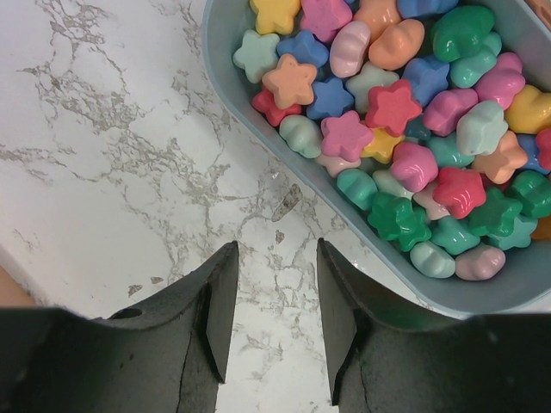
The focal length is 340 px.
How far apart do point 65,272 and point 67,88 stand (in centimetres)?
12.7

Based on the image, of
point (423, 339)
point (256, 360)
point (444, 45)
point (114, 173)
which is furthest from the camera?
point (256, 360)

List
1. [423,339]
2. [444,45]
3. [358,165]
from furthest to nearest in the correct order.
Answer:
[358,165] > [444,45] > [423,339]

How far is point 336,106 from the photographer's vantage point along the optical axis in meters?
0.16

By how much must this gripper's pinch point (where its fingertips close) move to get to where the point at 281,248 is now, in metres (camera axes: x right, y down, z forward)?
(0.003, 0.006, 0.057)

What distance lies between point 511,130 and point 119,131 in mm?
207

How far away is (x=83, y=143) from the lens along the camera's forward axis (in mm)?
206

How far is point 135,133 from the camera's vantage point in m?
0.20

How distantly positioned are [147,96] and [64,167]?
7.6 cm

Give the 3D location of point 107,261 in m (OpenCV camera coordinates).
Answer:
(-0.119, 0.037, 0.230)

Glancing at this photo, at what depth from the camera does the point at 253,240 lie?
0.681 feet

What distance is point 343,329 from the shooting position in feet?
0.28

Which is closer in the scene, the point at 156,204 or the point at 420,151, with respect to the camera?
the point at 420,151

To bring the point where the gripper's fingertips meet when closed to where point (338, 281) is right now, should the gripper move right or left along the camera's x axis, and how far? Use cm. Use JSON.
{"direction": "right", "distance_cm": 1.8}

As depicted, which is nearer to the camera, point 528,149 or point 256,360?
point 528,149

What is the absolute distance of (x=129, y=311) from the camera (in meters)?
0.07

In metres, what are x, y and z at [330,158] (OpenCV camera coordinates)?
(0.024, -0.024, 0.165)

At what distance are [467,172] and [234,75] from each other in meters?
0.12

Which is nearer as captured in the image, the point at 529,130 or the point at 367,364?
the point at 367,364

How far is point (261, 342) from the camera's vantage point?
0.754 feet

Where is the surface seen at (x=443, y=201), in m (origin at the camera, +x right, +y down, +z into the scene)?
(0.074, -0.003, 0.152)

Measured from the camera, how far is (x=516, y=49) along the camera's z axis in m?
0.14

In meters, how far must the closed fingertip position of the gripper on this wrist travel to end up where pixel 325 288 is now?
0.04

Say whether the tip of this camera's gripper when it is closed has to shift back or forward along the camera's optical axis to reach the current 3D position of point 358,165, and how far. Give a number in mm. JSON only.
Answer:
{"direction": "forward", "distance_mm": 22}

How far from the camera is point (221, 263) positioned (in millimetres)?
112

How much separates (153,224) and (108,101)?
0.08 metres

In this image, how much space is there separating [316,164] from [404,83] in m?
0.06
